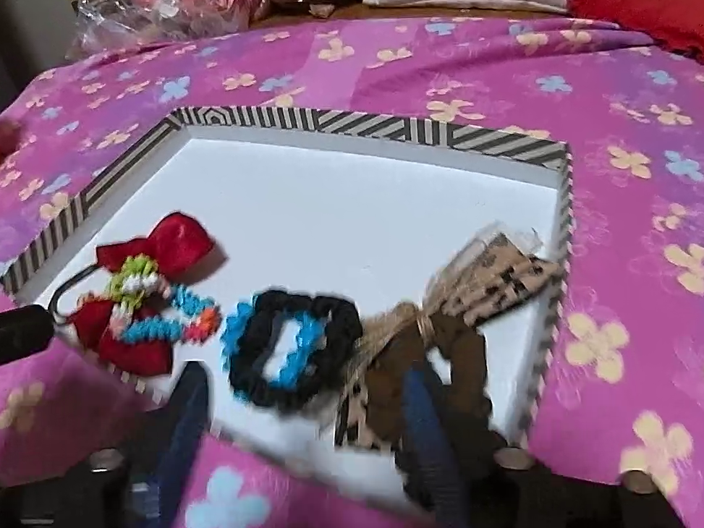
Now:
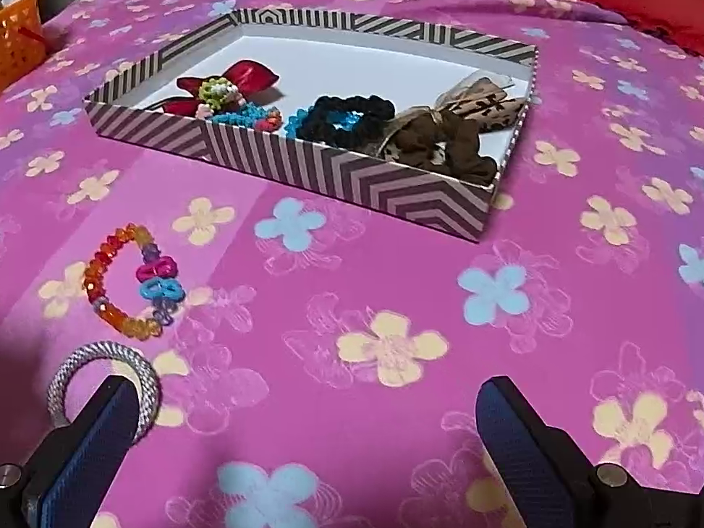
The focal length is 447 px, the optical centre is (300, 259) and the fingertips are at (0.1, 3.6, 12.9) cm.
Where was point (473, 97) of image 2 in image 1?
[480, 278]
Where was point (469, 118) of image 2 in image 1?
[474, 318]
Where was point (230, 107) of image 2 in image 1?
[152, 304]
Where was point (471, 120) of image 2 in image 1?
[476, 323]
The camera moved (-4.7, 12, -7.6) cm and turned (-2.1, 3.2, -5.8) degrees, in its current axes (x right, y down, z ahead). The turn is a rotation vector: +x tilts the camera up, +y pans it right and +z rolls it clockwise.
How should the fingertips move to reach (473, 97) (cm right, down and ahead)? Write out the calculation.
In image 1: (480, 278)
Lens distortion: too large to triangulate
Estimated depth ≈ 27.5 cm
Right of the camera ≈ 11.8 cm
Down from the camera ≈ -11.1 cm
Offset = (right, down, depth) - fingertips = (11.8, -11.1, 27.5) - (0.1, 3.6, 12.9) = (11.7, -14.7, 14.6) cm
Between the fingers? no
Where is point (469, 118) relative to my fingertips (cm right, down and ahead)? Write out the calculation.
In image 1: (474, 318)
Lens distortion: too large to triangulate
Estimated depth ≈ 27.4 cm
Right of the camera ≈ 11.3 cm
Down from the camera ≈ -9.5 cm
Offset = (right, down, depth) - fingertips = (11.3, -9.5, 27.4) - (0.1, 3.6, 12.9) = (11.2, -13.1, 14.5) cm
Between the fingers? no
